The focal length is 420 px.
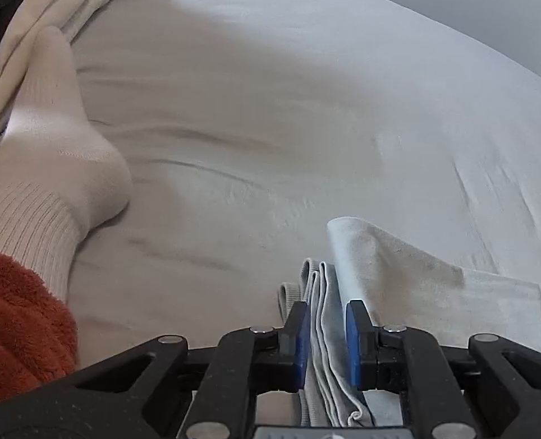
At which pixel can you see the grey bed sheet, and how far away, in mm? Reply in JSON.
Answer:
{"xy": [274, 107], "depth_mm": 436}

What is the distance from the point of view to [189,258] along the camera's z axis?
280 mm

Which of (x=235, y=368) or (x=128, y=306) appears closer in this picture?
(x=235, y=368)

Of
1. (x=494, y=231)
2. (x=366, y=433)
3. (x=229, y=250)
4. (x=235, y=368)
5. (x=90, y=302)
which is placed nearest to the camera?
(x=366, y=433)

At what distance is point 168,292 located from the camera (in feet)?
0.84

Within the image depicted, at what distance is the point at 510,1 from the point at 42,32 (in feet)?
6.96

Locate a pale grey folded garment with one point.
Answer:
(403,281)

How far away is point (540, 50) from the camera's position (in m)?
1.79

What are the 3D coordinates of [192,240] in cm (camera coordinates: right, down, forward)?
(-5.6, 1.5, 29.2)

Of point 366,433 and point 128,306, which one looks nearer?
point 366,433

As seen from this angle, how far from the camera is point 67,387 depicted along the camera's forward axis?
0.07 metres

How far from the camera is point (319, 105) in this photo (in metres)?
0.47

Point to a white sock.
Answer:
(61, 174)

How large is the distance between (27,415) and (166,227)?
0.772 ft

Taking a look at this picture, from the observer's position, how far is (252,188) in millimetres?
346

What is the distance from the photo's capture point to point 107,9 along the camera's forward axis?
18.64 inches

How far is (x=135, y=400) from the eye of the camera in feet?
0.23

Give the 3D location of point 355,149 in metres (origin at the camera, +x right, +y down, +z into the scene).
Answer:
(0.090, -0.075, 0.437)

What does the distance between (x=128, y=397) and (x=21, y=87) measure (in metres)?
0.32

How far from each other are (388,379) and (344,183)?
30.7 centimetres
